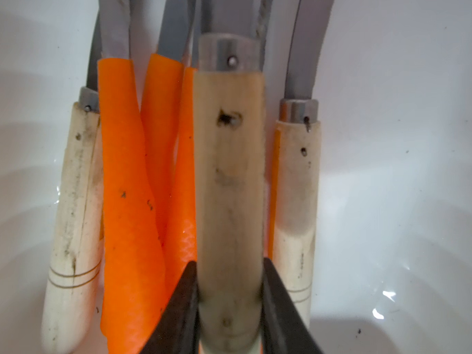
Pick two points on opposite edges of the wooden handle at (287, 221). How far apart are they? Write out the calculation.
Physical span ≈ 2.1 cm
Endpoints: (270, 221), (315, 223)
Span in the image = √((315 - 270)² + (223 - 221)²) = 45 px
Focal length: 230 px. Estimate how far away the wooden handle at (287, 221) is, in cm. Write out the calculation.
Distance from the camera = focal length × physical span / span in the image = 230 × 2.1 / 45 = 10.7 cm
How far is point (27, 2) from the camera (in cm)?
9.8
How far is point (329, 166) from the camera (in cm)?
12.4
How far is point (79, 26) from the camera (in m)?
0.11
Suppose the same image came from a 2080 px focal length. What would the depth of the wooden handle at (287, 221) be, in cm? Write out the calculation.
Distance from the camera = focal length × physical span / span in the image = 2080 × 2.1 / 45 = 97.1 cm
